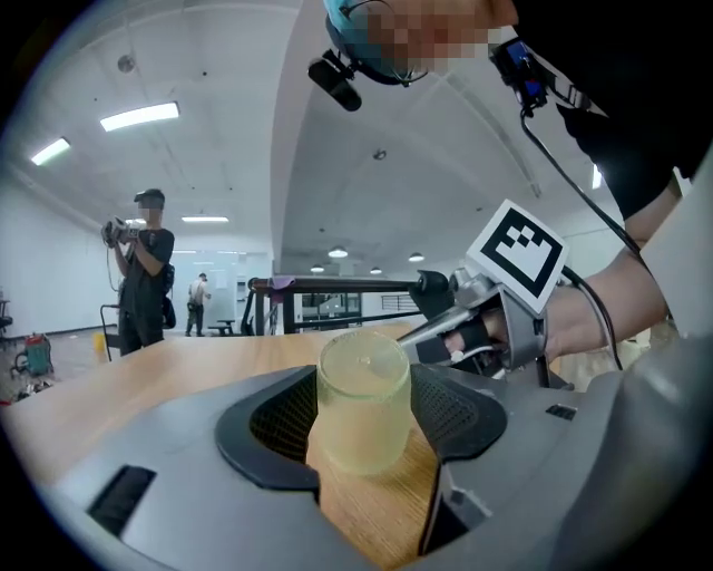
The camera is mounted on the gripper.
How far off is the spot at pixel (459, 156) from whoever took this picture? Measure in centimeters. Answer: Maybe 242 cm.
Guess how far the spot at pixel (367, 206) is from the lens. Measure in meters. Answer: 3.94 m or so.
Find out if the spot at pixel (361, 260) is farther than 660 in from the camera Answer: no
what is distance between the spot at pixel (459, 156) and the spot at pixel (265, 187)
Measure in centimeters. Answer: roughly 424 cm
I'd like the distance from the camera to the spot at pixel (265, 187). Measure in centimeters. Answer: About 339 cm.
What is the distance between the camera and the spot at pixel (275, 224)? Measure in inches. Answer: The spot at pixel (275, 224) sits about 101 in away.
